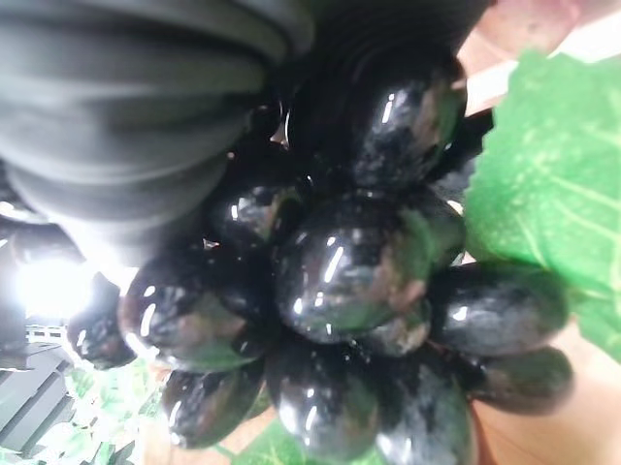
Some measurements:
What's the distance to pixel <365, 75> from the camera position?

roughly 66 millimetres

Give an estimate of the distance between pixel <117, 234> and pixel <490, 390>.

roughly 100 millimetres

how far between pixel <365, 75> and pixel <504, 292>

roughly 58 millimetres

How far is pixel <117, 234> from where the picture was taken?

roughly 65 millimetres

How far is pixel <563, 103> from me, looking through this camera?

roughly 68 millimetres

